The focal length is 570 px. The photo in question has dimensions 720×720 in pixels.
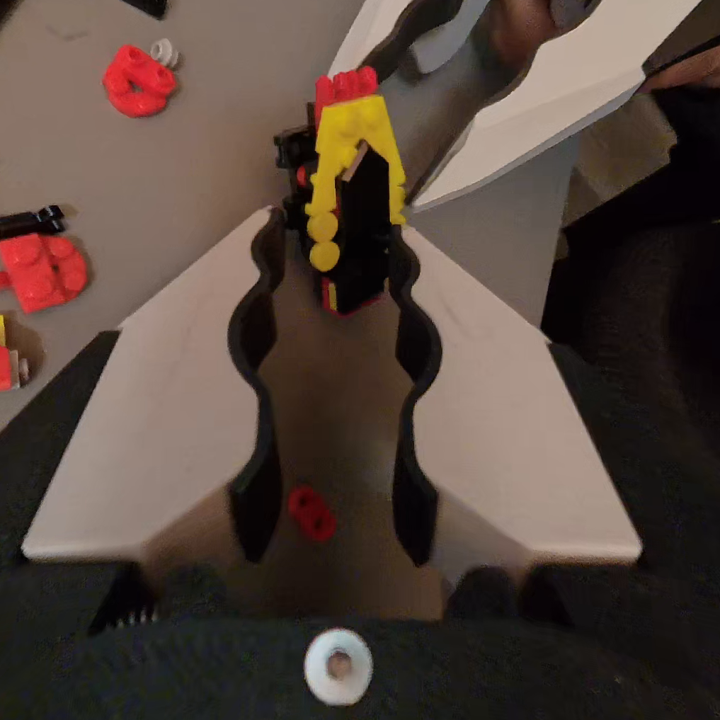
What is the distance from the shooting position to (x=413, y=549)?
84mm

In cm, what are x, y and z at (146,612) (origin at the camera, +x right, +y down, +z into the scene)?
(-2.4, 2.8, 6.9)

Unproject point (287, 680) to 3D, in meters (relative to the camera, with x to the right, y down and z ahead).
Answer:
(-0.006, 0.027, 0.054)

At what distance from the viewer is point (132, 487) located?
0.07 metres

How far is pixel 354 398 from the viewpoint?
0.590ft

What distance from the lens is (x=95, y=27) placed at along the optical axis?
0.450 ft

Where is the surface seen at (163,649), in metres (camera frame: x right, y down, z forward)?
(-0.018, 0.025, 0.055)

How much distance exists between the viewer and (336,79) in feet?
0.42

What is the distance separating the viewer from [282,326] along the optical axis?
166 millimetres

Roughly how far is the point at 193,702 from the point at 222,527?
0.068 ft

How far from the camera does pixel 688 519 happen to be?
0.07 meters

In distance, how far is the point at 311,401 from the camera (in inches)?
6.66

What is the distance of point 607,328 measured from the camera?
0.24 metres
